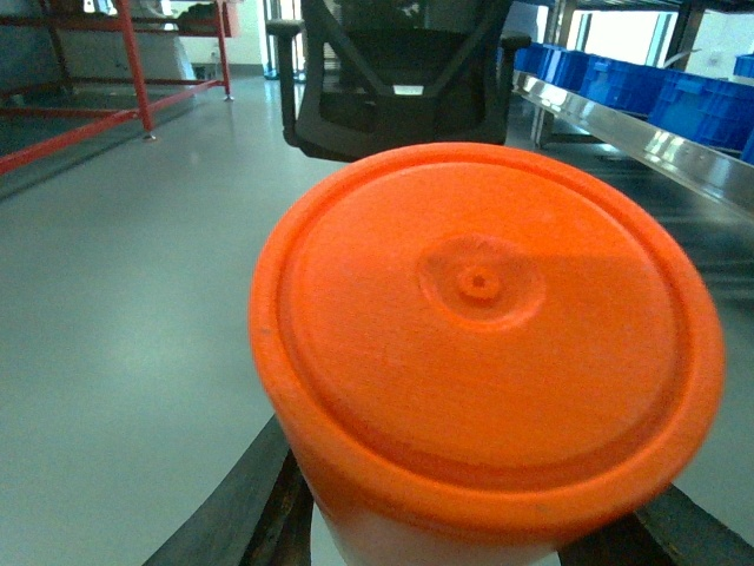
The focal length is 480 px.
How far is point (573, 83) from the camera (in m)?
1.96
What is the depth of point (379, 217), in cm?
6.2
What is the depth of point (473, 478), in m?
0.06
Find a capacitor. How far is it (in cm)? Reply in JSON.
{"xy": [483, 331], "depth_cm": 6.1}
